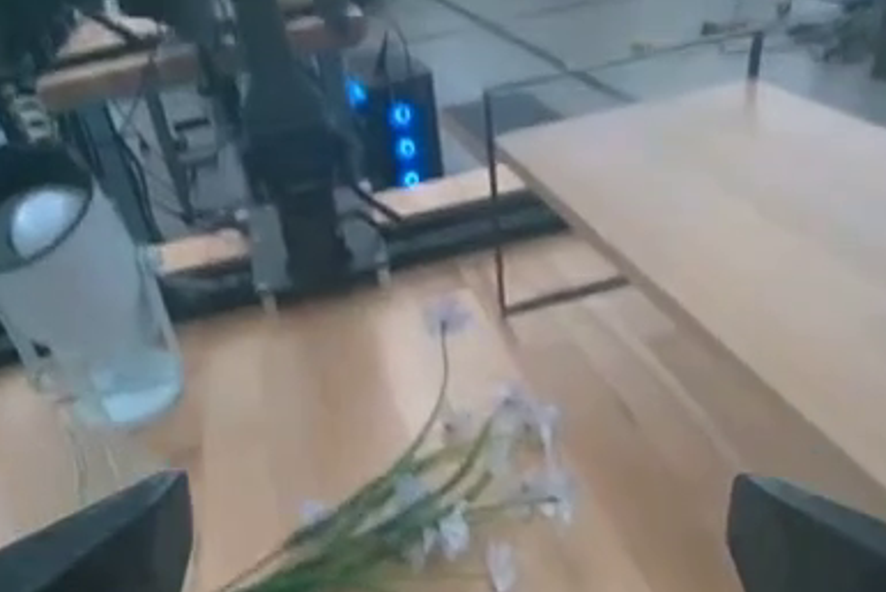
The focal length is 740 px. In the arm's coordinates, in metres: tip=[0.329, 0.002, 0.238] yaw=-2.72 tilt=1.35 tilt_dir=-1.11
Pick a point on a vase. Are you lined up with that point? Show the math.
Vase: at (31, 236)
Where the gripper would land if it went straight down: below the image
Offset right in the image ≈ -0.250 m
Offset up in the image ≈ 0.365 m
Image right, in the arm's axes = (cos(yaw), sin(yaw)) = (cos(-2.72), sin(-2.72)) = (-0.912, -0.409)
Image up, in the arm's axes = (-sin(yaw), cos(yaw)) = (0.409, -0.912)
Move = offset right × image right + offset up × image up = -0.250 × (-0.912, -0.409) + 0.365 × (0.409, -0.912) = (0.377, -0.231) m
Goal = tip + move = (0.329, 0.002) + (0.377, -0.231) = (0.706, -0.229) m
Distance to move = √(0.377² + (-0.231)²) = 0.442 m
Lined up (within 0.02 m)? 0.442 ≥ 0.02, so no
